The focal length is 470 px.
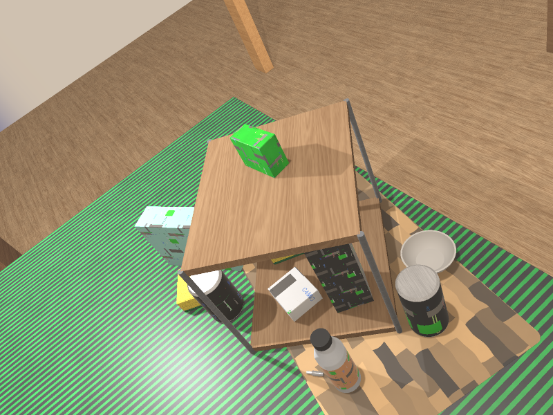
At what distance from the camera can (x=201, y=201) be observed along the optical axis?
0.793 m

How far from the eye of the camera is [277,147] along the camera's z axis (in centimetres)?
74.3

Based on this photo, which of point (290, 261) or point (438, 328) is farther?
point (290, 261)

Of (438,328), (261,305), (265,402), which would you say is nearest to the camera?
(438,328)

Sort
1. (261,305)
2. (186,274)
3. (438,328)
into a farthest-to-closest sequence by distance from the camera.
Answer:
1. (261,305)
2. (438,328)
3. (186,274)

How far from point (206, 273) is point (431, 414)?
0.460 m

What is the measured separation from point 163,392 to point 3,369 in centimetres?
47.5

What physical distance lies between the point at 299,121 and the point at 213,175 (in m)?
0.181

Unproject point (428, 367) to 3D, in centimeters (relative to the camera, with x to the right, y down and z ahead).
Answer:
(24.2, 25.4, 74.5)

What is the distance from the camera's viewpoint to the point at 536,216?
6.034 feet

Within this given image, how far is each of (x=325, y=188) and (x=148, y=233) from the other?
0.490 metres

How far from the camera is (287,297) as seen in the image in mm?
880

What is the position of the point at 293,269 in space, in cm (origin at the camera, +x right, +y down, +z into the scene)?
(3.3, 12.1, 91.9)

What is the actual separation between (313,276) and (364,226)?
0.149 meters

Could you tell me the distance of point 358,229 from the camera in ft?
2.057

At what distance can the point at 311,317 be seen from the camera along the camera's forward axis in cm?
86.9

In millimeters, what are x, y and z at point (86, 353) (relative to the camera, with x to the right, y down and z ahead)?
(-423, 323, 1042)

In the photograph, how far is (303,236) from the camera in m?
0.655

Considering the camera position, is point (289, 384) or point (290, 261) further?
point (290, 261)

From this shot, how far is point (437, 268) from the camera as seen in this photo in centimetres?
85.1

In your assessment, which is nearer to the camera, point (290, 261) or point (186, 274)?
point (186, 274)

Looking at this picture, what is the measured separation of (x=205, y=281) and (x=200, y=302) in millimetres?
43

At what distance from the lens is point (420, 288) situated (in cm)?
70.4
